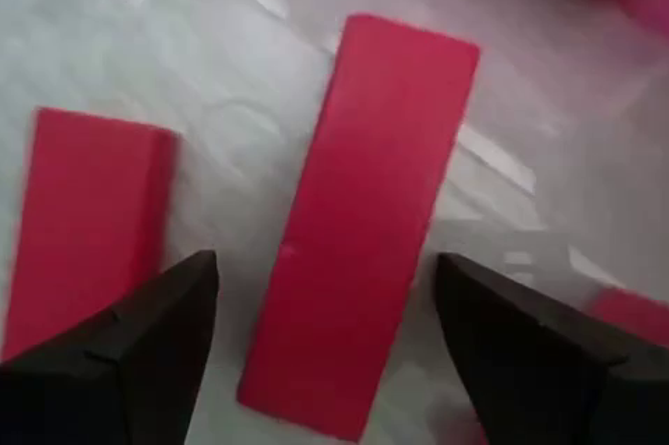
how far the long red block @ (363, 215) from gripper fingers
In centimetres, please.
2.1
